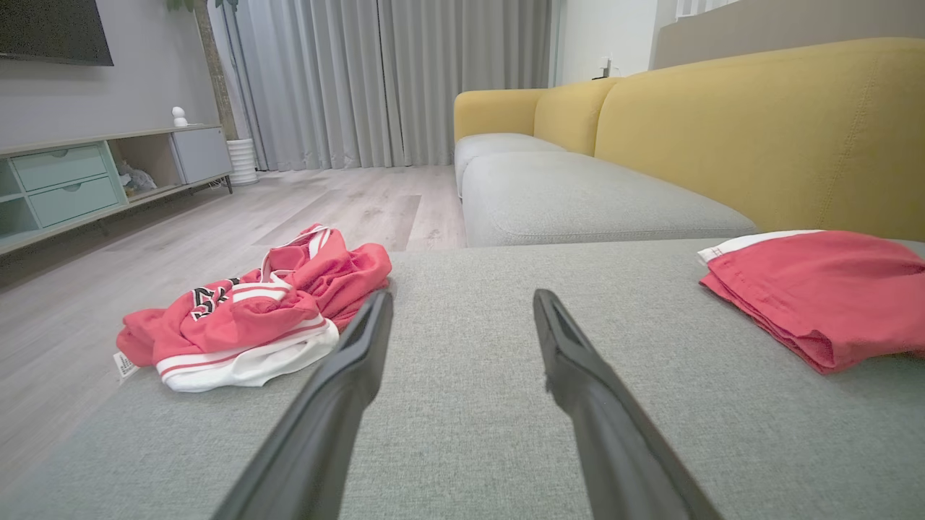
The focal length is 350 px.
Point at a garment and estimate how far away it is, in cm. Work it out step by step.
Position in the image: (252, 310)
Opposite edges: (241, 277), (288, 373)
Size in the image = √((288 − 241)² + (373 − 277)²) = 107 px
Actual size ≈ 8.4 cm
Depth = focal length × actual size ÷ size in the image = 350 × 8.4 ÷ 107 = 27.5 cm
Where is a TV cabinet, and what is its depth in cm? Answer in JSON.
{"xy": [87, 180], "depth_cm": 154.2}
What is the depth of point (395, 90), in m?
3.40
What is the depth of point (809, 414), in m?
0.21
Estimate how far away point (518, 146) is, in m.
1.81
